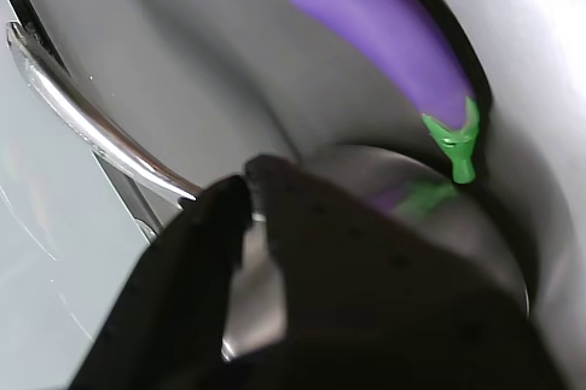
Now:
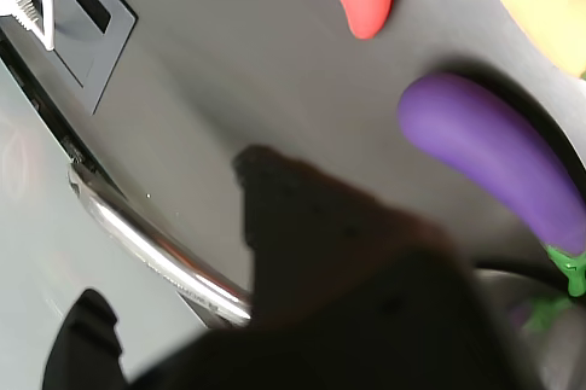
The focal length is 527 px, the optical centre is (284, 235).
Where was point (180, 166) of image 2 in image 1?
[118, 46]
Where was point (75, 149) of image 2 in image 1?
[36, 34]
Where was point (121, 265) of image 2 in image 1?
[59, 145]
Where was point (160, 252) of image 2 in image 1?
[64, 98]
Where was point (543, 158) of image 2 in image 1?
[417, 20]
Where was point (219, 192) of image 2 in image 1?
[147, 71]
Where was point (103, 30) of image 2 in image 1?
out of view
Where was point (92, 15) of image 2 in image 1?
out of view
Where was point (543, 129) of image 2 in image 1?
[429, 2]
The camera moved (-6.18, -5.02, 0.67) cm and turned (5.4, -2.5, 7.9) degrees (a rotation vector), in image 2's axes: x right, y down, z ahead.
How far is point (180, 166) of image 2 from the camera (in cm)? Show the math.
In image 1: (118, 46)
Lens distortion: too large to triangulate
Depth by eye: about 44.9 cm
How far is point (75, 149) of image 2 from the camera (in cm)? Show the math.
In image 1: (36, 34)
Lens distortion: too large to triangulate
Depth by eye: about 55.4 cm
